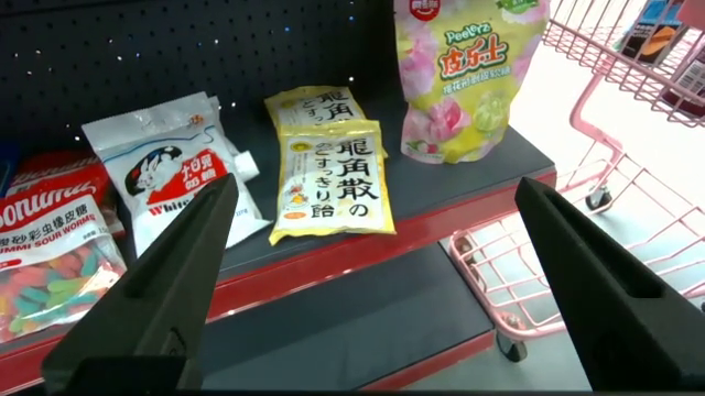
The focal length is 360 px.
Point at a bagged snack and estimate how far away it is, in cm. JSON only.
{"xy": [334, 197], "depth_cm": 39.8}
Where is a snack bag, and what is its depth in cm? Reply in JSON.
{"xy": [62, 264], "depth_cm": 34.2}
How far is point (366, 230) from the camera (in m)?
0.377
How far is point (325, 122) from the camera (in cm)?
50.4
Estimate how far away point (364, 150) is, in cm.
45.6
